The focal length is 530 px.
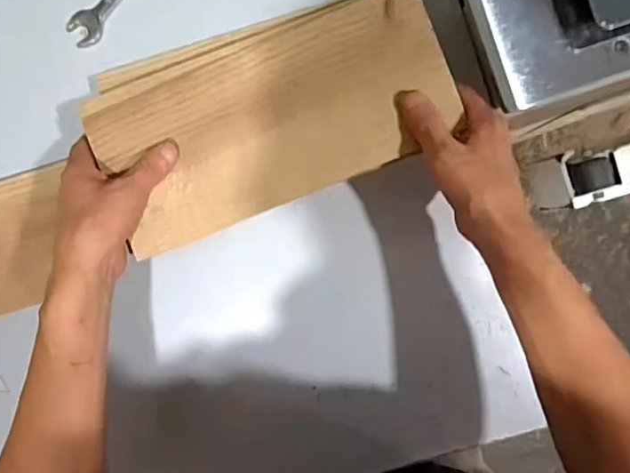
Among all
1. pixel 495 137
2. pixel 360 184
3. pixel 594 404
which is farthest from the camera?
pixel 360 184

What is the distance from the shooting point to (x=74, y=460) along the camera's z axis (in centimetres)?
36.3

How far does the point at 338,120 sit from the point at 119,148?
0.19 m

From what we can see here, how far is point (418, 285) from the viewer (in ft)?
1.77

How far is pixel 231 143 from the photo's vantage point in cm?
44.2

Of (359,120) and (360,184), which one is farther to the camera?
(360,184)

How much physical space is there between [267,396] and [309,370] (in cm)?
5.3

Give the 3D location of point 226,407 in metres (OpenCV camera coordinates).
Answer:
(-0.093, 0.179, 0.539)

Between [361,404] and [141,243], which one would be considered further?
[361,404]

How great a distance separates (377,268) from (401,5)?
236 mm

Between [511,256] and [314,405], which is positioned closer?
[511,256]

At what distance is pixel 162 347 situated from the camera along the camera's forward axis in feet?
1.70

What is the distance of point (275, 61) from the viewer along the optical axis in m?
0.45

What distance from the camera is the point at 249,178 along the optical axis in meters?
0.45

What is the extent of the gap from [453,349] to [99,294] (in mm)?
344

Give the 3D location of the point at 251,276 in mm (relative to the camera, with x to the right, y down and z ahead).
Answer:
(-66, 41, 531)

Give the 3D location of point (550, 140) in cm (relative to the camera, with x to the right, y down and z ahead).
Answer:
(62.5, -25.5, 149.8)

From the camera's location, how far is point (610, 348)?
371 millimetres

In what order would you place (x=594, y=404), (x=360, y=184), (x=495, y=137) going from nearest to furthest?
1. (x=594, y=404)
2. (x=495, y=137)
3. (x=360, y=184)

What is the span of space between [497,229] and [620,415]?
14.4 cm

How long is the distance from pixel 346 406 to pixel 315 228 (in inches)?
7.24

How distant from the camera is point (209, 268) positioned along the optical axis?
0.52 m

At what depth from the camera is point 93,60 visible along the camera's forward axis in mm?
528
